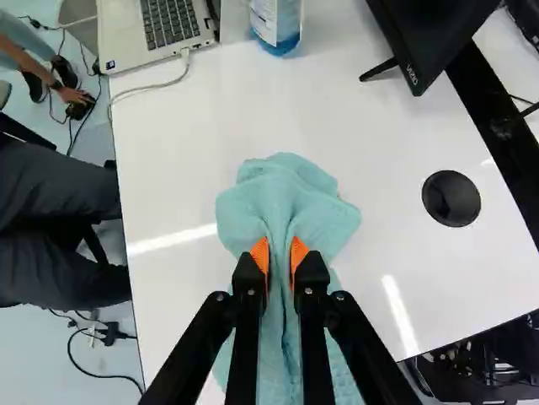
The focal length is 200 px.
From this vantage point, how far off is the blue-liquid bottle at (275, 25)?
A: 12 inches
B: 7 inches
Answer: A: 12 inches
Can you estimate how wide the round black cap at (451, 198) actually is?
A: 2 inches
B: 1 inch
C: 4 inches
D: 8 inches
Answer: C: 4 inches
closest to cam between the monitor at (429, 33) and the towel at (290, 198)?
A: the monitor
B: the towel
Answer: B: the towel
